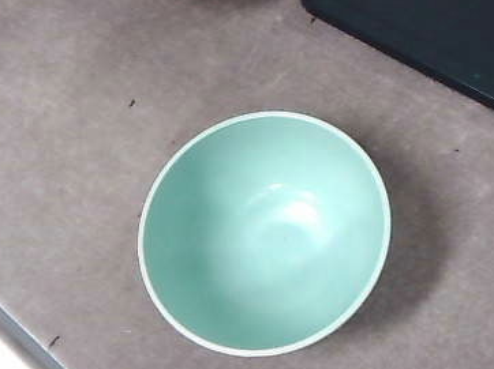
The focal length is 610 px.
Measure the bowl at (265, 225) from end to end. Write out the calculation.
Physical size ≈ 12.4 cm
Edges: (138, 234), (389, 234)
Size in the image = 389 − 138 = 251 px
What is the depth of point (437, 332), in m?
0.301
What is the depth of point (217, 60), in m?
0.382
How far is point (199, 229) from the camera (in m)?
0.339
